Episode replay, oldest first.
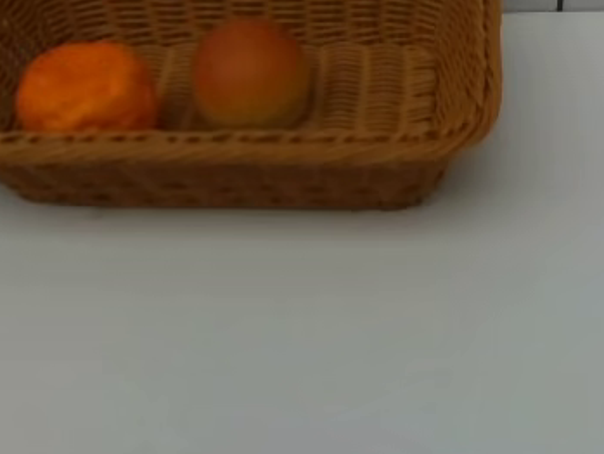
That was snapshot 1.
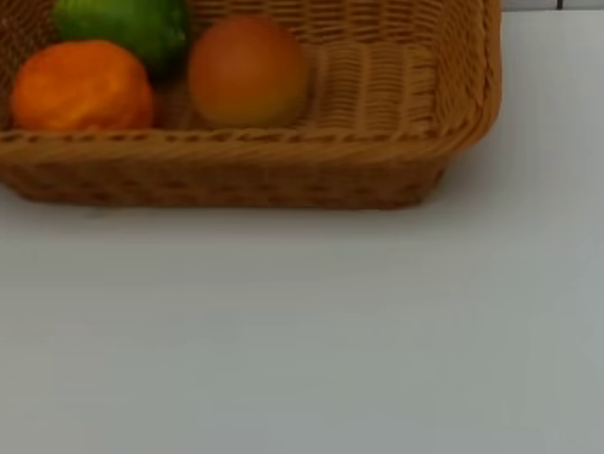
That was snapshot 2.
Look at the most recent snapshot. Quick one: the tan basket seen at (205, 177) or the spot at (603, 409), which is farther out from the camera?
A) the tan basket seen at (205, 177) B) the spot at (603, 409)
A
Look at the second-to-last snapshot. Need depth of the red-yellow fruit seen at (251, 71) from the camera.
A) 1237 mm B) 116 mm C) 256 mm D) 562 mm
D
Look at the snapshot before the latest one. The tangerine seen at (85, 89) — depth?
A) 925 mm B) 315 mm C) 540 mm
C
